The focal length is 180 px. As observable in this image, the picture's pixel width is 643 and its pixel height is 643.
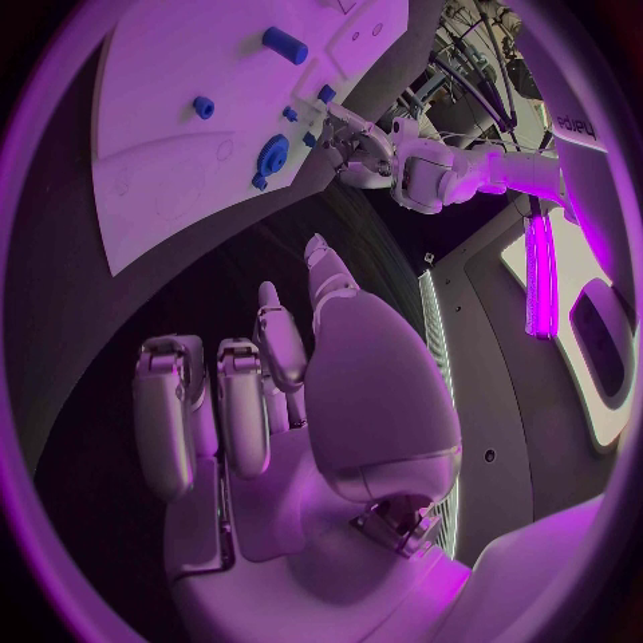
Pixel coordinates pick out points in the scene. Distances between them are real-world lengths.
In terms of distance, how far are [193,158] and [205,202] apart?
0.071m

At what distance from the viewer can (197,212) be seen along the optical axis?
0.192 m

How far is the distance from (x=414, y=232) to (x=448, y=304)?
102.3 centimetres

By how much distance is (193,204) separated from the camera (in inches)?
6.90

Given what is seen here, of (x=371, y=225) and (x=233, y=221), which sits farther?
(x=371, y=225)

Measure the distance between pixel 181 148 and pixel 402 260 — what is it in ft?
8.839

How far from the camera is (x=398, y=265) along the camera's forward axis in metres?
2.189

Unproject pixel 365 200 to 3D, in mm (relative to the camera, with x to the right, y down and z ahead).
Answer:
(684, -1374, 2288)

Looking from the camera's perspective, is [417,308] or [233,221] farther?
[417,308]

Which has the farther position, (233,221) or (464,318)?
(464,318)

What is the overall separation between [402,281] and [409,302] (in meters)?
0.224

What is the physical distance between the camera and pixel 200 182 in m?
0.161

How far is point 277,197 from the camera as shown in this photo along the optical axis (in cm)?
41.1

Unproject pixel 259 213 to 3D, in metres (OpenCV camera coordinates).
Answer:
(-0.135, -0.203, 0.385)

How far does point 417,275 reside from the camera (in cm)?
255.5

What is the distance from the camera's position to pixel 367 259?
172.0 centimetres

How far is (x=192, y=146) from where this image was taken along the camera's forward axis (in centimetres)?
11.6

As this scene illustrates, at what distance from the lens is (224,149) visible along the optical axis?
155mm

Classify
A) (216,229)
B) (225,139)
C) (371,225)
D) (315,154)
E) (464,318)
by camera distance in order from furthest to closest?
(371,225)
(464,318)
(315,154)
(216,229)
(225,139)

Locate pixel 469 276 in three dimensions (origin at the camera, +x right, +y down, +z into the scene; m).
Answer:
(1.877, -0.440, 1.722)

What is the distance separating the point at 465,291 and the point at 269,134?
7.697 ft

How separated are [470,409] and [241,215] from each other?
67.56 inches

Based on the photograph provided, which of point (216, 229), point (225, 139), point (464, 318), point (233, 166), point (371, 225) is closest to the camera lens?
point (225, 139)
